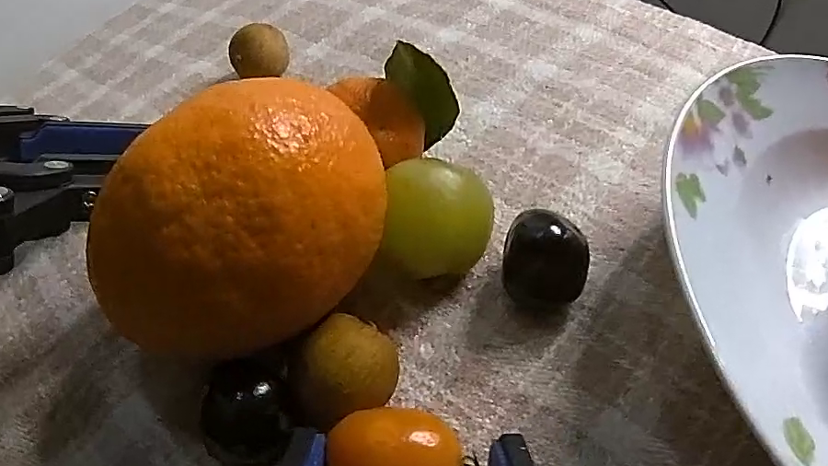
How much jaw opening does the dark fruit at (547, 257) require in cm? Return JSON.

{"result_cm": 2.2}

Estimate the true distance between the dark fruit at (547, 257) and the flowered plate at (788, 302). (in cm) Return JSON.

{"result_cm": 7.1}

What depth would a depth sensor at the camera report for the dark fruit at (547, 257) in cm? Return JSON.

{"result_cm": 13.4}

